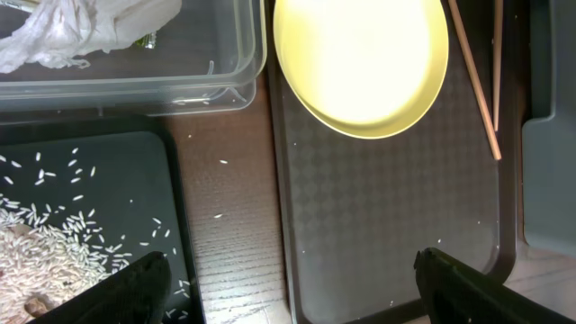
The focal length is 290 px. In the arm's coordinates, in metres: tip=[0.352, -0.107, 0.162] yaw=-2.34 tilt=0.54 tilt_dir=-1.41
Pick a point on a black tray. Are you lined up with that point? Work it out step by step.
Black tray: at (382, 196)
Spot straight below the gripper: (223, 194)
Offset right in the picture ≈ 0.165 m
Offset up in the picture ≈ -0.008 m
Picture right, in the arm's axes = (cos(yaw), sin(yaw)) = (cos(-2.34), sin(-2.34)) = (-0.696, -0.718)
Picture up, in the arm's axes = (-sin(yaw), cos(yaw)) = (0.718, -0.696)
Move = offset right * picture right + offset up * picture up = 0.165 * (-0.696, -0.718) + (-0.008) * (0.718, -0.696) = (-0.121, -0.113) m
Target = tip + move = (0.352, -0.107) + (-0.121, -0.113) = (0.231, -0.220) m
Length of the move = sqrt((-0.121)^2 + (-0.113)^2) = 0.166 m
Lined up (within 0.02 m)? 0.166 >= 0.02, so no
